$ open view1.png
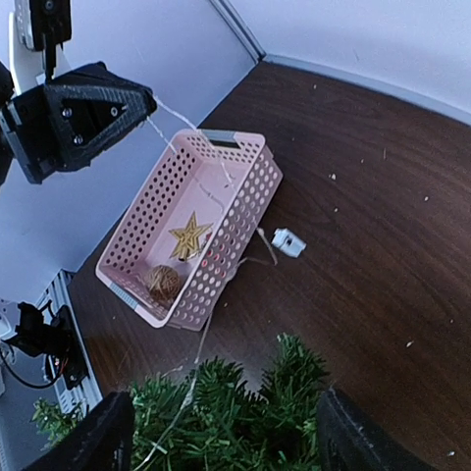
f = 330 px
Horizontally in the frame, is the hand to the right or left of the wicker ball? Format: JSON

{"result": "right"}

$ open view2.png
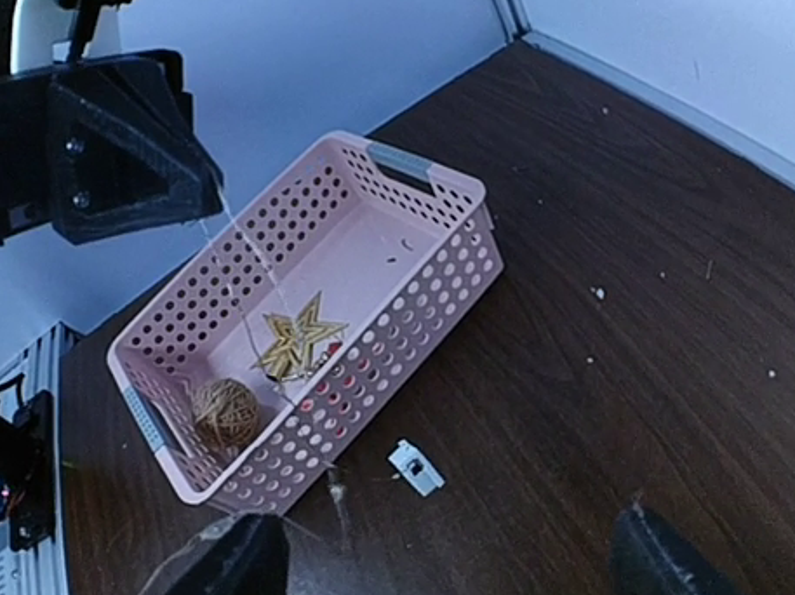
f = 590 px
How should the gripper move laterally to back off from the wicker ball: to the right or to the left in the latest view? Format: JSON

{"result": "right"}

